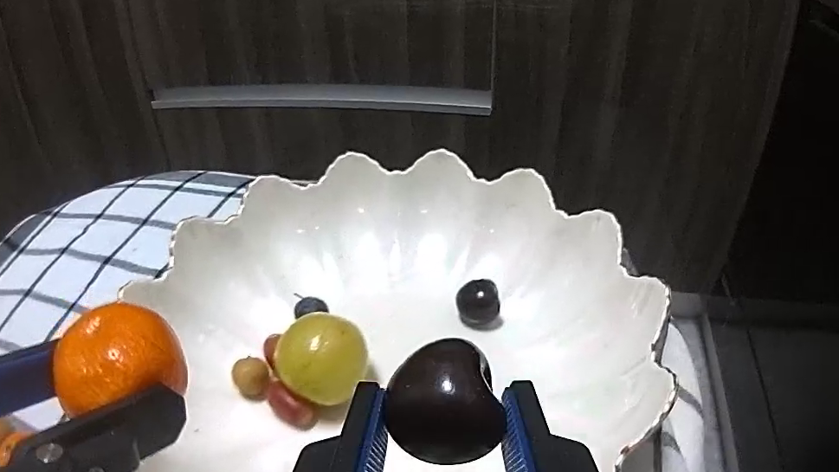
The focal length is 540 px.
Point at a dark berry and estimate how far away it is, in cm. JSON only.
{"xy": [477, 302], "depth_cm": 31.0}
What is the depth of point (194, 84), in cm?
78.5
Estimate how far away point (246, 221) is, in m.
0.332
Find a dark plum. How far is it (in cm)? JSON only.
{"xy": [442, 412], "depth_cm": 10.6}
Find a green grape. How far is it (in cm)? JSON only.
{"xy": [321, 356], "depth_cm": 25.2}
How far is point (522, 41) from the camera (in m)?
0.669
